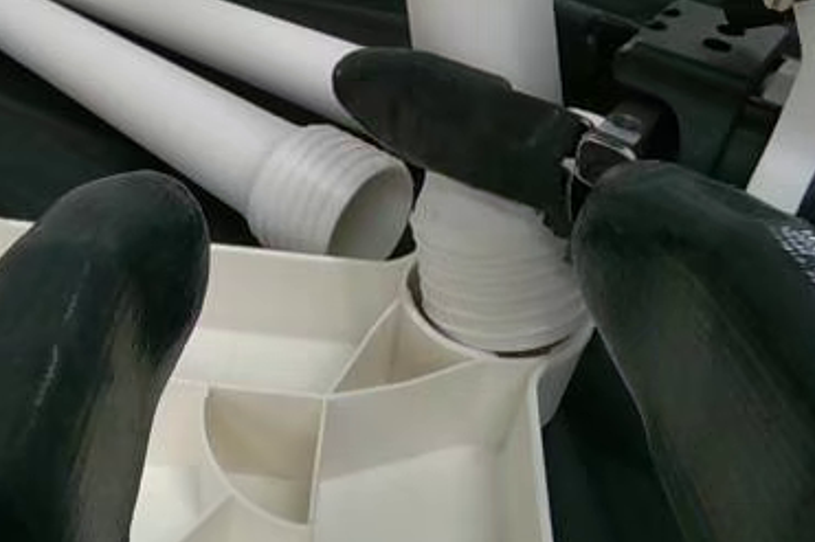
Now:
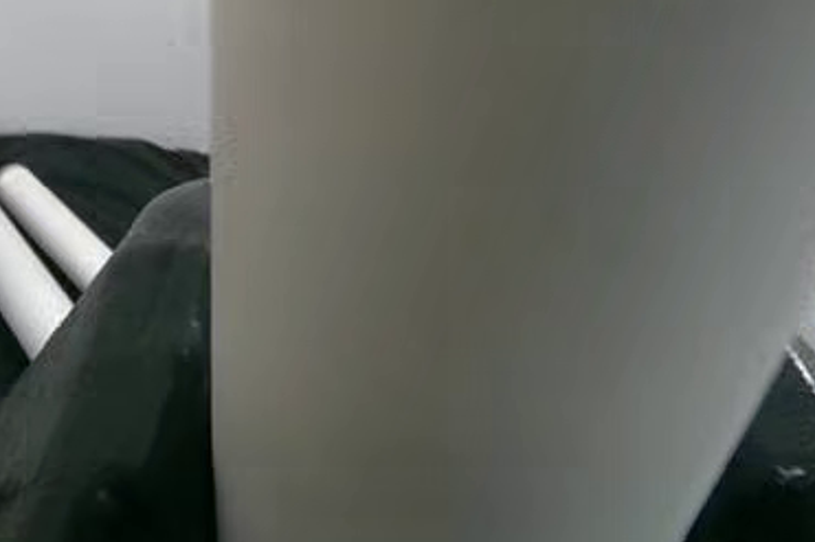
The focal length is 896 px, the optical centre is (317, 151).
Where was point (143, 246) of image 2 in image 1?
on the gripper
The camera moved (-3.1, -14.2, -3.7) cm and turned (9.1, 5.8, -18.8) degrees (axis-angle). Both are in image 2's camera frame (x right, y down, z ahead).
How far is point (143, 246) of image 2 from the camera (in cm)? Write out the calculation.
Match in image 1: it moves with the camera, so can't triangulate
Depth ≈ 7.7 cm
